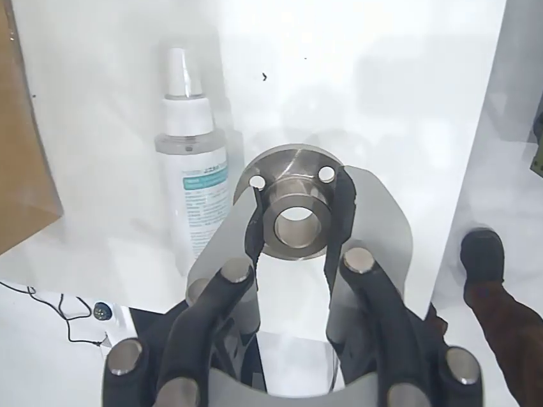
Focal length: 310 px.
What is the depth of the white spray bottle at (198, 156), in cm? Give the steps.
Physical span ≈ 3.6 cm
Endpoints: (160, 164), (226, 152)
Span in pixels = √((226 - 160)² + (164 - 152)²) = 67 px
Distance from the camera = focal length × physical span / span in pixels = 310 × 3.6 / 67 = 16.7 cm
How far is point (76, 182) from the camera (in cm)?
23.3
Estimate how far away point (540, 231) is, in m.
0.803
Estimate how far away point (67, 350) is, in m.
1.452
